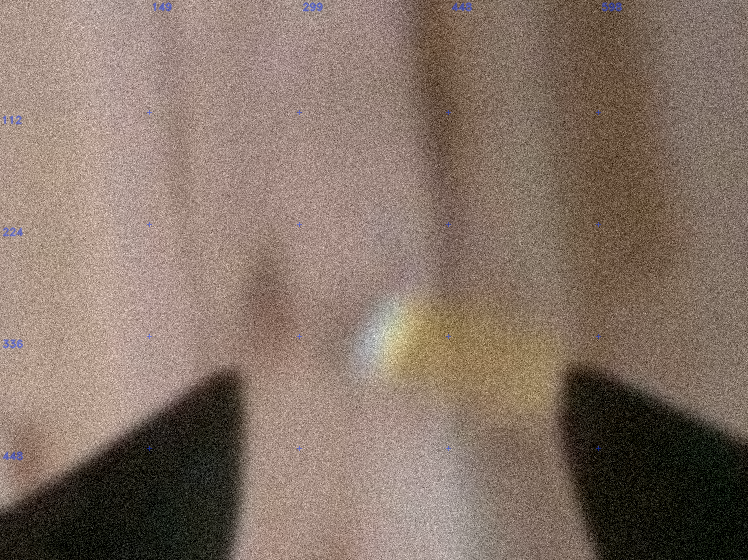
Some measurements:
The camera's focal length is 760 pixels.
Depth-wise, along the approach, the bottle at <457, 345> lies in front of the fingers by 15.3 cm.
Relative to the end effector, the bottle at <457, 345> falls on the right.
